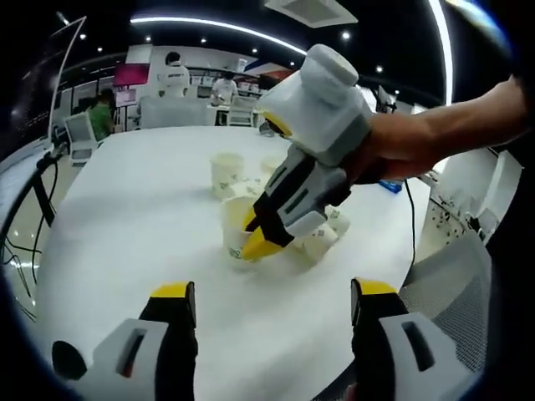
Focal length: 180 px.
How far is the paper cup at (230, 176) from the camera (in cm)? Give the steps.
True size ≈ 6.2 cm
Opposite edges: (211, 176), (242, 176)
Size in pixels = 242 − 211 = 31 px
Depth = focal length × true size ÷ size in pixels = 180 × 6.2 ÷ 31 = 36.0 cm
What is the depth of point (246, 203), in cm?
22.9
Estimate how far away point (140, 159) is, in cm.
45.6
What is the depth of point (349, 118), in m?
0.105
